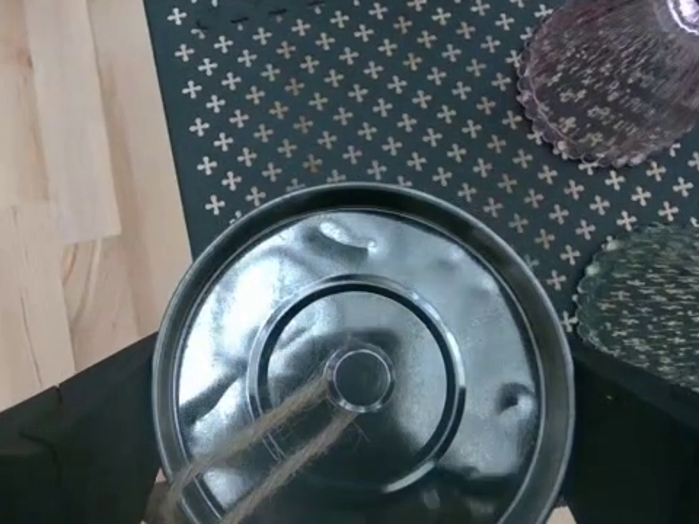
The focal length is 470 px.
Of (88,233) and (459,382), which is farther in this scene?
(88,233)

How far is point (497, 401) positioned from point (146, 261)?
0.906 feet

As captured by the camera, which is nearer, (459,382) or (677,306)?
(459,382)

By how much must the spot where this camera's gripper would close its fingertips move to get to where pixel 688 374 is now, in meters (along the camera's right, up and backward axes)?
(0.102, -0.015, -0.043)

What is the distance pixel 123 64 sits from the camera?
0.322 metres

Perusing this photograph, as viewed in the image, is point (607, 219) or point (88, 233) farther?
point (88, 233)

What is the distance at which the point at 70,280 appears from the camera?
0.305m

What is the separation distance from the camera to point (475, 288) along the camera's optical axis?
9.2cm

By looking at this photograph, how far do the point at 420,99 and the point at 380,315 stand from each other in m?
0.126

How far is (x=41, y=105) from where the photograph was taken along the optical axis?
315mm

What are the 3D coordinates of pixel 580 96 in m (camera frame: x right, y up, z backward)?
(0.080, 0.057, -0.172)

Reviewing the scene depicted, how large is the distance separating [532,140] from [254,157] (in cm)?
10.9

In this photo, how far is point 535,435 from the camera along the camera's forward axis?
3.45 inches

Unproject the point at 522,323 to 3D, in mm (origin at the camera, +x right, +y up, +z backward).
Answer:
(32, -12, -92)

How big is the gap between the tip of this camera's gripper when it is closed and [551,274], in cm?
10.9

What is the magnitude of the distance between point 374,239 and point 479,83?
129 mm

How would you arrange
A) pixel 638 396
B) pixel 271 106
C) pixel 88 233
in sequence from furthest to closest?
1. pixel 88 233
2. pixel 271 106
3. pixel 638 396

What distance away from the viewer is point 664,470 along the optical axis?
70mm

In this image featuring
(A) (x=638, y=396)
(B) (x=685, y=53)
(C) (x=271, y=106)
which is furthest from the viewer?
(C) (x=271, y=106)

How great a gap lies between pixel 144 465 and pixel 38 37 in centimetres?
36.4

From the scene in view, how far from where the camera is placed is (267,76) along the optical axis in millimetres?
187

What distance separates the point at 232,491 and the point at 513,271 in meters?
0.066

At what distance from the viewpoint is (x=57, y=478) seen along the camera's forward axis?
0.056m

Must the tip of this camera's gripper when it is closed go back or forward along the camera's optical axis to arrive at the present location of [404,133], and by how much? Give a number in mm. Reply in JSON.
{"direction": "forward", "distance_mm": 79}

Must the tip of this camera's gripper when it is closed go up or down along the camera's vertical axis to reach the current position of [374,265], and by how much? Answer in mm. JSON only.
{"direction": "up", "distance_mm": 18}

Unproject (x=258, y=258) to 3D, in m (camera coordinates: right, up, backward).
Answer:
(-0.018, 0.001, -0.091)

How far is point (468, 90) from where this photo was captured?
192 millimetres
